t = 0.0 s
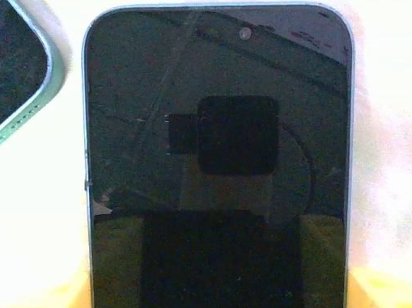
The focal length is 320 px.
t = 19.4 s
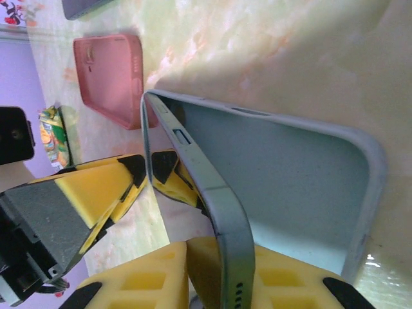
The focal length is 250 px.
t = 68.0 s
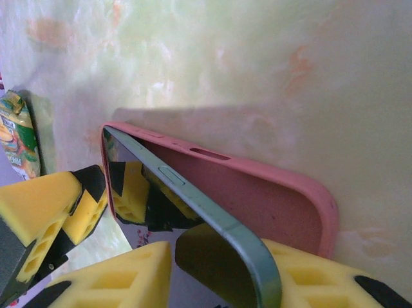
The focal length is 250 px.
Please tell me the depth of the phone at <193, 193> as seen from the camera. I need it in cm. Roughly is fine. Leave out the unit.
8
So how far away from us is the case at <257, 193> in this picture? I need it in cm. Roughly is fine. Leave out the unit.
10
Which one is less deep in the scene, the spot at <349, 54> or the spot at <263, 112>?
spot at <349, 54>
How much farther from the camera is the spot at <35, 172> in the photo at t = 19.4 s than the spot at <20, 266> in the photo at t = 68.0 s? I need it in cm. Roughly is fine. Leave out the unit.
53
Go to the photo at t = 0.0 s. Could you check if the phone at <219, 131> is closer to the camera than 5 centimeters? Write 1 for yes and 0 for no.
0
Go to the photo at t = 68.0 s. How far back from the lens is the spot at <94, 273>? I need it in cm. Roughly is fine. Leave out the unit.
7
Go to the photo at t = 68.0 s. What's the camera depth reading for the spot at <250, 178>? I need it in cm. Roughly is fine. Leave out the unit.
10
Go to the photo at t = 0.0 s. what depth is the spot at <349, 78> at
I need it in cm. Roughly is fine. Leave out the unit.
8
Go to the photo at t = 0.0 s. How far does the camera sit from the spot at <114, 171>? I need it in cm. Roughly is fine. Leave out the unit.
9
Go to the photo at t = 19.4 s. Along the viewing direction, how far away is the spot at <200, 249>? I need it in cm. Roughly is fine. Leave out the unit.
8
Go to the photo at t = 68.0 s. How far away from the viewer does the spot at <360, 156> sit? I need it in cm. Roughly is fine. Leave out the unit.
7
